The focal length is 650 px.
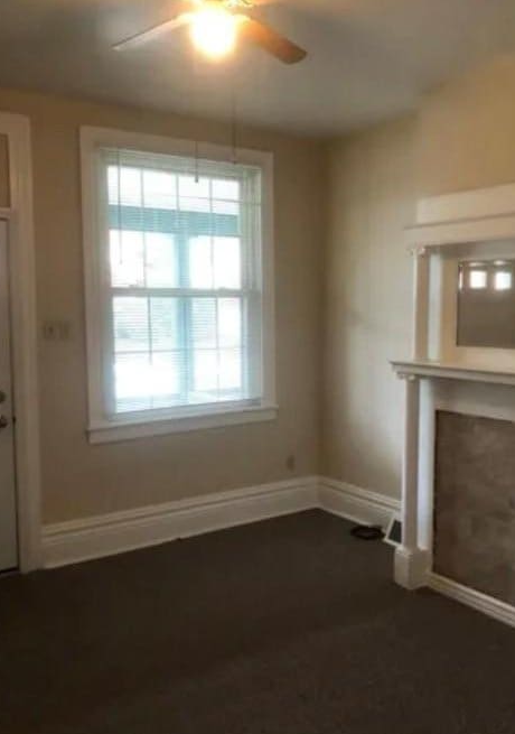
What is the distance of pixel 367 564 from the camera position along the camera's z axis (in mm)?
3880

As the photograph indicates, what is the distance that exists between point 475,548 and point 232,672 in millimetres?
1419

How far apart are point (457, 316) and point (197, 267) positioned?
5.69 feet

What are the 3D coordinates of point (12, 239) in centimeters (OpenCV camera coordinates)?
(-136, -71, 367)

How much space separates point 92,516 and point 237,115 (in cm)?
266

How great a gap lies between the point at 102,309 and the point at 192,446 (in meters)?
1.09

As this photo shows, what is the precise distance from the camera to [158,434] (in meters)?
4.23

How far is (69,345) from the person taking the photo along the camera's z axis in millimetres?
3906

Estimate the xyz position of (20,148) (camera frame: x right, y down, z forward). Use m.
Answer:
(-1.32, -1.22, 3.66)

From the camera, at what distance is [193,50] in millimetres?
3010

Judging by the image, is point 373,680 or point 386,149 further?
point 386,149

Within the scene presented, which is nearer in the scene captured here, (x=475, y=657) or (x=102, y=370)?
(x=475, y=657)

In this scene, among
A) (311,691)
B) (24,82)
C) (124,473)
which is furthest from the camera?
(124,473)

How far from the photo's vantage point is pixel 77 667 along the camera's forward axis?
281cm

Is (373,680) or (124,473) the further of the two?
(124,473)

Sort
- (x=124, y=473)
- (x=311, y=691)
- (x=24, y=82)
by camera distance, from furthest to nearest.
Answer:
1. (x=124, y=473)
2. (x=24, y=82)
3. (x=311, y=691)

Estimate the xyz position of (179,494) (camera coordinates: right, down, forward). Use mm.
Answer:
(-516, 848, 4358)

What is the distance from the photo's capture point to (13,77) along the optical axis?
3.42m

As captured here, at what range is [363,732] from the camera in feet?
7.72

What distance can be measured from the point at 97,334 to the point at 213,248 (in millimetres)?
990

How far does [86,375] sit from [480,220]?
7.83ft

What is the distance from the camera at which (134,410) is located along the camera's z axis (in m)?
4.16

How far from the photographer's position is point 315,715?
2.45 metres
